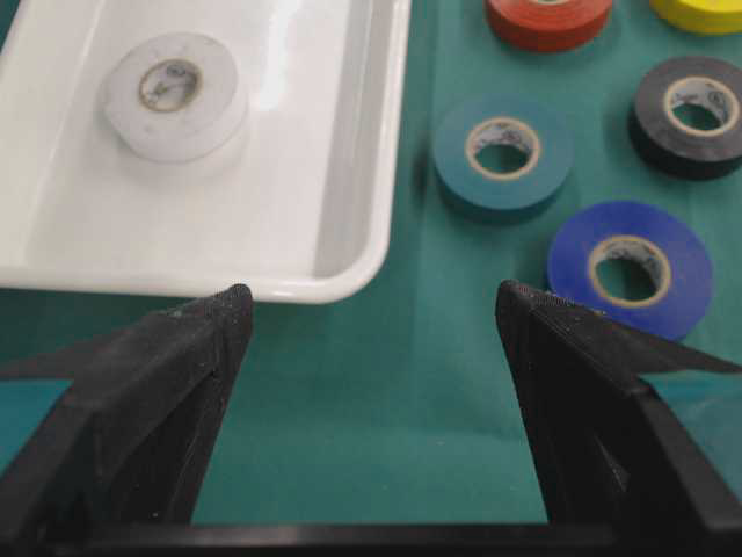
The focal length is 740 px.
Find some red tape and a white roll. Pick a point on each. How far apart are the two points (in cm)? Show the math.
Red tape: at (535, 26), depth: about 40.4 cm
White roll: at (176, 92), depth: about 41.0 cm
Offset across the image: about 20.1 cm
Depth offset = 41.0 - 40.4 = 0.6 cm
Total distance = sqrt(offset across the image^2 + depth offset^2) = sqrt(20.1^2 + 0.6^2) = 20.1 cm
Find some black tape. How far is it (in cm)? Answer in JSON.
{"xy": [704, 156], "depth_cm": 36.0}
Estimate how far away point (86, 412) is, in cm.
9.1
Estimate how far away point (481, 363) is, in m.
0.346
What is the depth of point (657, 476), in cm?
9.2
